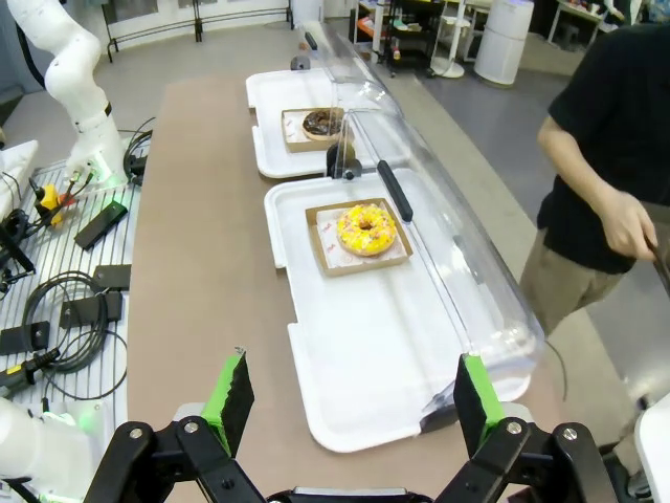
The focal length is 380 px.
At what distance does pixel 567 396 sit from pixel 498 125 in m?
2.006

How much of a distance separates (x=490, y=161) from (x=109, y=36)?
381.0cm

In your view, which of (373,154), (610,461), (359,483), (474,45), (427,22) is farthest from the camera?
(474,45)

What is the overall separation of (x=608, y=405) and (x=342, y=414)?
5.018 feet

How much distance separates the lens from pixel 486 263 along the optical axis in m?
0.391

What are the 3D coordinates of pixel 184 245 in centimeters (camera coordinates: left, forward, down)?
(25.4, 60.9, -2.5)

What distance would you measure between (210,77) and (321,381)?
0.936 metres

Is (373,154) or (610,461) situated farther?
(610,461)

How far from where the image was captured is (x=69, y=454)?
0.426 m

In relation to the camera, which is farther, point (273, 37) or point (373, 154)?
point (273, 37)

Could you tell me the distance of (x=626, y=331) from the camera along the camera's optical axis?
4.958 feet

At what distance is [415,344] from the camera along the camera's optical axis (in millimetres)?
510

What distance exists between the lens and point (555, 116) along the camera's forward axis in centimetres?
56.0

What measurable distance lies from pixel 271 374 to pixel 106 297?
1.456 ft

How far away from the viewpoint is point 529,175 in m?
2.184

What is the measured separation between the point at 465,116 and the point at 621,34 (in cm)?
229.7

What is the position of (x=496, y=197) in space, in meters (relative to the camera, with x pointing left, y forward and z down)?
(-0.914, 2.017, -0.359)

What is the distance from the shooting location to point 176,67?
2799 mm

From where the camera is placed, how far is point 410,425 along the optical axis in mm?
425

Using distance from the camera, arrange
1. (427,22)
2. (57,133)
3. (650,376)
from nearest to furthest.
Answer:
(650,376), (57,133), (427,22)

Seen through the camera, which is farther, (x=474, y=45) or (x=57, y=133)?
(x=474, y=45)

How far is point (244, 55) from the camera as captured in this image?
2.925 meters

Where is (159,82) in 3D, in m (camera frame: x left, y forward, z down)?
(1.432, 2.639, -1.450)
